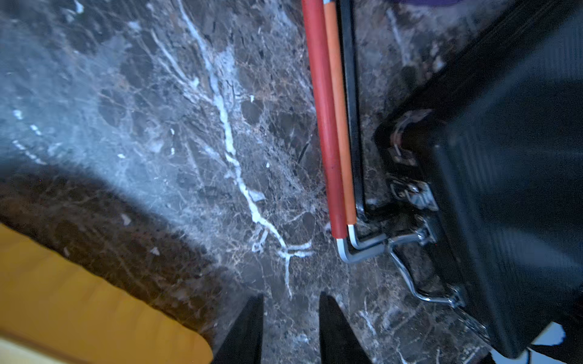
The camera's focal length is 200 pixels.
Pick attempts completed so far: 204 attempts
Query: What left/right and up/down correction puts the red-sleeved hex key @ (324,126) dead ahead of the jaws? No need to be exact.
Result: 0.03 metres right, 0.06 metres up
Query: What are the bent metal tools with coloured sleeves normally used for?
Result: They are normally used for turning screws and bolts that have hexagonal sockets.
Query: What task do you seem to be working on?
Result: Handling or sorting hex keys
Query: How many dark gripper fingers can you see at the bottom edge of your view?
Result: There are two dark gripper fingers at the bottom edge.
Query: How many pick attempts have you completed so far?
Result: 204 attempts
